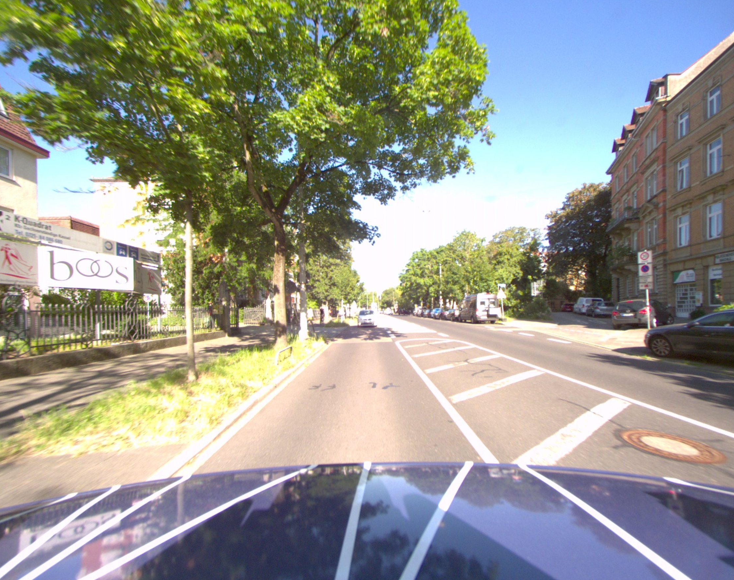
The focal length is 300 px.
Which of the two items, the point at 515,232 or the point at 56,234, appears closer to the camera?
the point at 56,234

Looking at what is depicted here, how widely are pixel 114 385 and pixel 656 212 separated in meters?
34.0

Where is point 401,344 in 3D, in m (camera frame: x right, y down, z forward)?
(1.49, 2.35, 12.67)

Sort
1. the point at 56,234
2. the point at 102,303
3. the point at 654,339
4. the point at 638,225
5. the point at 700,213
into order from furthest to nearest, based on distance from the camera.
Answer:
the point at 638,225 > the point at 700,213 > the point at 102,303 > the point at 654,339 > the point at 56,234

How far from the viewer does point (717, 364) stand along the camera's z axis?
7608 millimetres

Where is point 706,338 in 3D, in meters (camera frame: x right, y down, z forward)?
(8.60, 1.23, 7.51)

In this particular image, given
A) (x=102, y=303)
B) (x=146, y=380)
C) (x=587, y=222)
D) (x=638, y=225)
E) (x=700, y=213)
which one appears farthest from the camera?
(x=587, y=222)

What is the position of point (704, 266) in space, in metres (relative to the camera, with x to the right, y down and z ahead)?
(21.54, -1.44, 19.25)

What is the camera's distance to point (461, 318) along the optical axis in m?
30.5

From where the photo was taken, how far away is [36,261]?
7.65 m

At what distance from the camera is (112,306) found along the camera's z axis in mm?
10742

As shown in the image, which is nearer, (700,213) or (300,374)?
(300,374)

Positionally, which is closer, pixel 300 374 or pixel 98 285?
pixel 300 374

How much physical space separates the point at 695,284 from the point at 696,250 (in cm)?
363

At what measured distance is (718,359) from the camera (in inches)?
286

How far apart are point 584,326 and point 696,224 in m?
10.5

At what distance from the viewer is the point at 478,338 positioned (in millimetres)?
14234

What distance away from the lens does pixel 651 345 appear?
358 inches

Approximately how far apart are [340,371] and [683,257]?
85.1ft

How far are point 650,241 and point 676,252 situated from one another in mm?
4440

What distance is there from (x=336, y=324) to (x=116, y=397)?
69.0 ft

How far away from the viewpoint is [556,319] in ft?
81.6

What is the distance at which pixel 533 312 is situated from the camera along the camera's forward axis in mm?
28084
